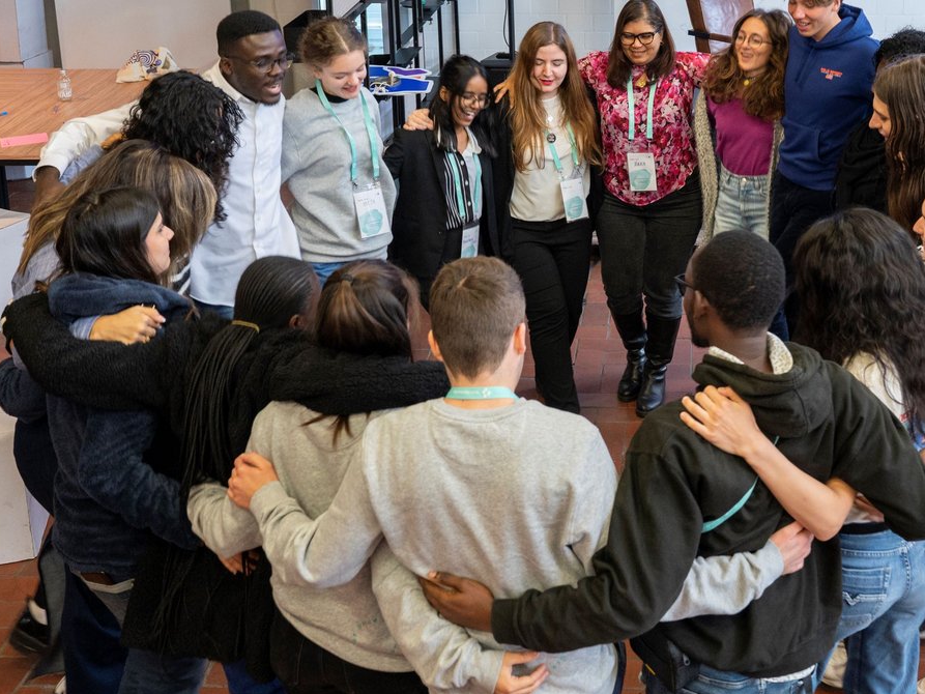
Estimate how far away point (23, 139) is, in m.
5.49
